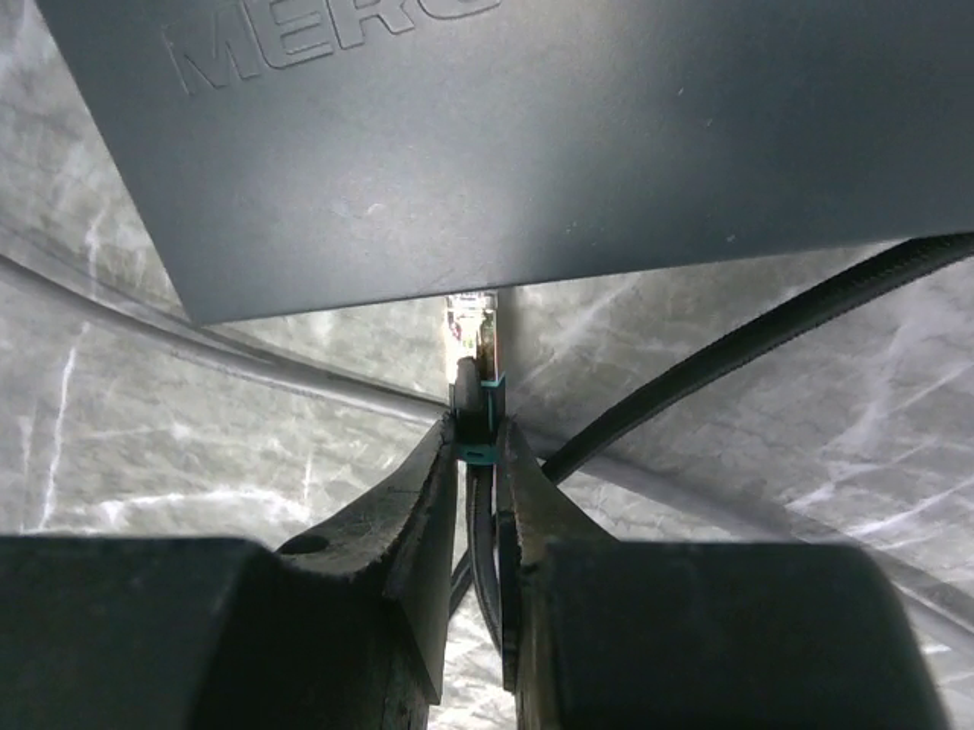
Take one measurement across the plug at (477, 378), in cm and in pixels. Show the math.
Actual span ~ 1.3 cm
Edges: (448, 381), (503, 377)
Apparent span = sqrt((503 - 448)**2 + (381 - 377)**2) = 55 px
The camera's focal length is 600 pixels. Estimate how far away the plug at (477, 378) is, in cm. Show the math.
Depth = focal length * actual span / apparent span = 600 * 1.3 / 55 = 14.2 cm
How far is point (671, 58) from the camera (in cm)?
8.6
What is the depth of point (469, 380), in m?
0.135
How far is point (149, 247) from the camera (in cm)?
16.0
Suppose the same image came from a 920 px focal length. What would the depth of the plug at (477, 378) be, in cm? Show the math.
Depth = focal length * actual span / apparent span = 920 * 1.3 / 55 = 21.7 cm
